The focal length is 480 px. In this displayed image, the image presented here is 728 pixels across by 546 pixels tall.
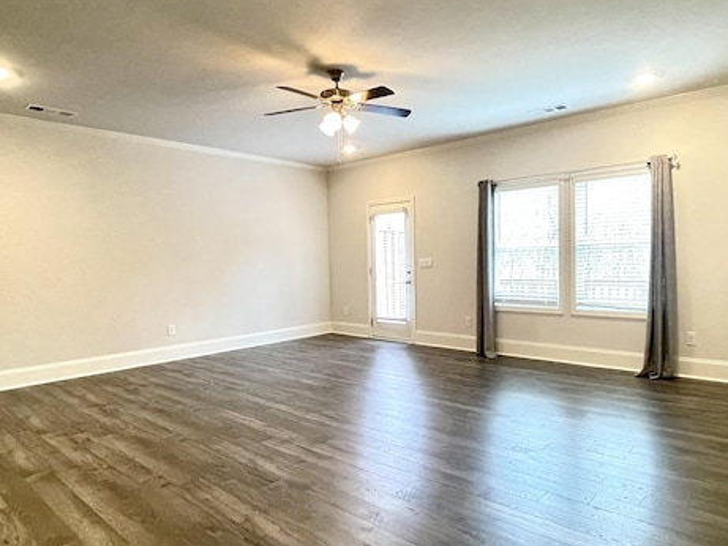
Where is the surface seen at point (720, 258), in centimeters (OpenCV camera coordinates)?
(357, -15, 481)

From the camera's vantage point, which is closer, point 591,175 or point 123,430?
point 123,430

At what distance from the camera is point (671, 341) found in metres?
5.07

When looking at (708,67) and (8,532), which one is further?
(708,67)

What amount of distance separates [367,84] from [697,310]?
406cm

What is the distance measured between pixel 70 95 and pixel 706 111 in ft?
20.5

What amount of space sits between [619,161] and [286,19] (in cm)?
404

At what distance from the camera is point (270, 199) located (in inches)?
307

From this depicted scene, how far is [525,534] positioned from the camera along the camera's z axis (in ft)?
7.40

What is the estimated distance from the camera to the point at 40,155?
5.51 metres

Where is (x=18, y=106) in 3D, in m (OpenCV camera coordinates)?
(-3.54, -1.70, 4.99)

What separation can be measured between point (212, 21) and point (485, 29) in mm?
1882

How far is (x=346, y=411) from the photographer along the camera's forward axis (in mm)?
4194

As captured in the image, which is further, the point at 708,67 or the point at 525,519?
the point at 708,67

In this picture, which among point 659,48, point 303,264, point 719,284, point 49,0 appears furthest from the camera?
point 303,264

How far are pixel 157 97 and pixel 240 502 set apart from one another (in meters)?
3.88

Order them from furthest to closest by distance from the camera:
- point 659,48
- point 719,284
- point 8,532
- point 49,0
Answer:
1. point 719,284
2. point 659,48
3. point 49,0
4. point 8,532

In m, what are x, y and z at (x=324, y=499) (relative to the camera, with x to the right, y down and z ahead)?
(-0.22, 1.26, 2.65)

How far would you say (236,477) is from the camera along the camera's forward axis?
296cm

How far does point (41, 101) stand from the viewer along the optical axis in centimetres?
484

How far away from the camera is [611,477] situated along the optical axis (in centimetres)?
283

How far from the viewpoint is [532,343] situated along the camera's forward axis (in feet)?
20.3

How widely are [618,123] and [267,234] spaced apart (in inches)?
201
